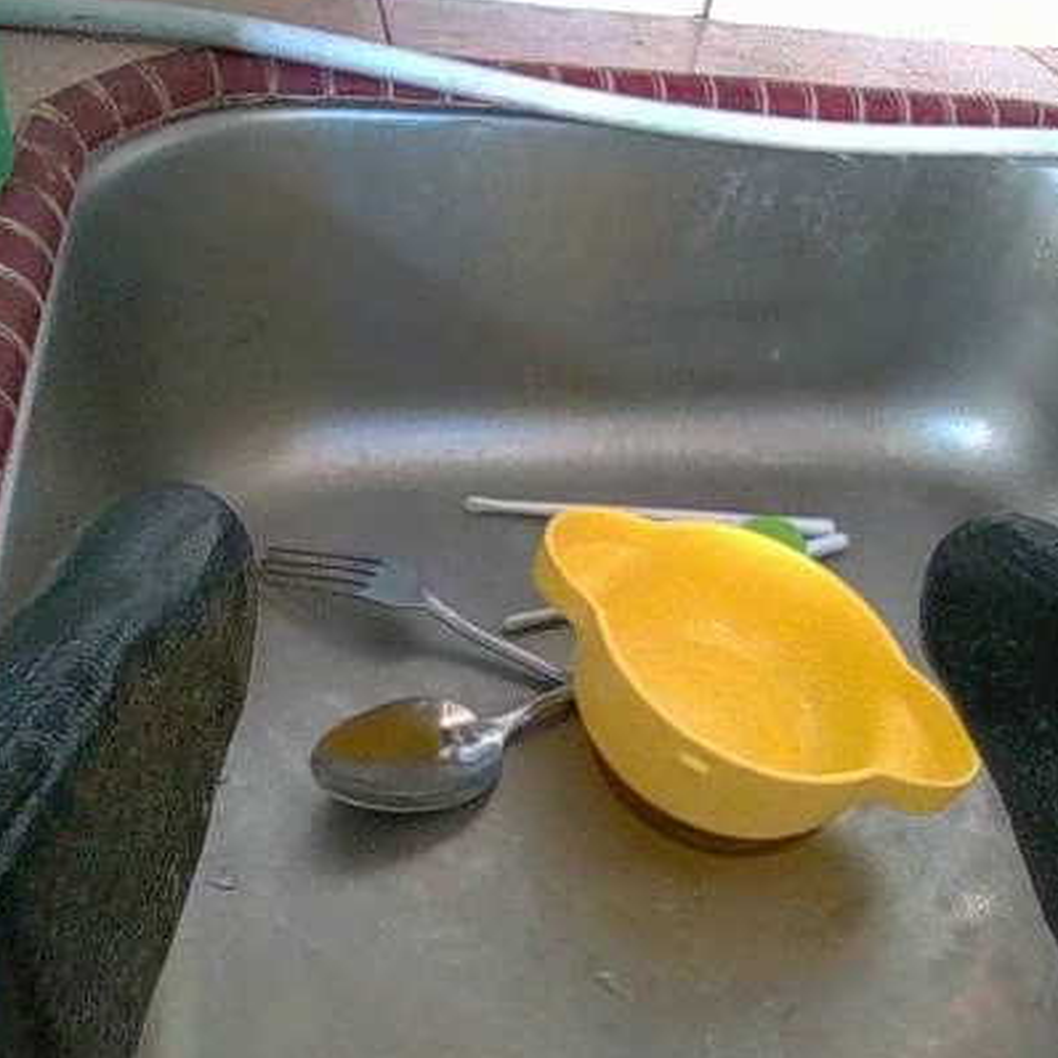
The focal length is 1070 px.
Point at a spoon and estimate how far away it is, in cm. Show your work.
Location: (413, 756)
Opposite edges: (440, 700), (448, 805)
Span in the image = √((448 − 440)² + (805 − 700)²) = 105 px
Physical span ≈ 3.3 cm
Depth = focal length × physical span ÷ span in the image = 1070 × 3.3 ÷ 105 = 33.6 cm
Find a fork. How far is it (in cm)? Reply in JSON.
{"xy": [384, 583], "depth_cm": 37.5}
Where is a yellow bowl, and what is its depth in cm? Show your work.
Location: (750, 697)
Opposite edges: (579, 510), (847, 805)
Span in the image = √((847 − 579)² + (805 − 510)²) = 399 px
Physical span ≈ 11.8 cm
Depth = focal length × physical span ÷ span in the image = 1070 × 11.8 ÷ 399 = 31.6 cm
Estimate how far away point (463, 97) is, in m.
0.345
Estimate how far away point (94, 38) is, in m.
0.324
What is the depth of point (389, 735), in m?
0.318
